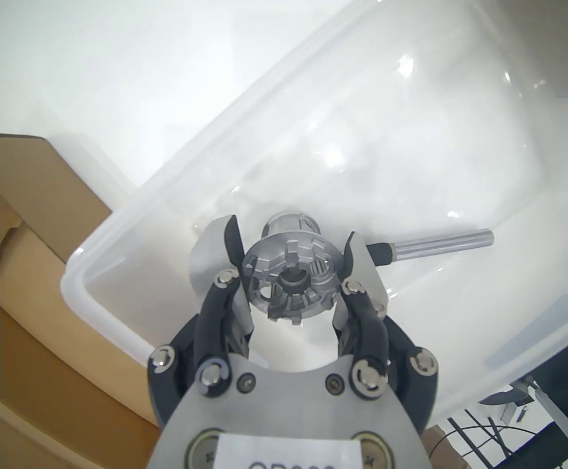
Q1. How far is pixel [456, 351] from the metal rod at [444, 244]?
A1. about 150 millimetres

Q2. Which one is closer to the lens, the grey toothed metal hub at [289, 280] or the metal rod at [444, 244], in this image?
A2. the grey toothed metal hub

Q3. Which is nearer to us in this shot, pixel [281, 320] or pixel [383, 145]?
A3. pixel [383, 145]

Q4. what is distance of pixel [173, 262] to the camera
A4. about 184 millimetres

Q5. I want to know how far pixel [456, 351] is from the camera.
A5. about 229 millimetres

Q6. I need to know if pixel [311, 141] is closer than 100 millimetres to the camera. Yes or no?
A6. no

Q7. Work out how far pixel [57, 247] is from the grey toothed metal hub at [289, 280].
A7. about 134 millimetres

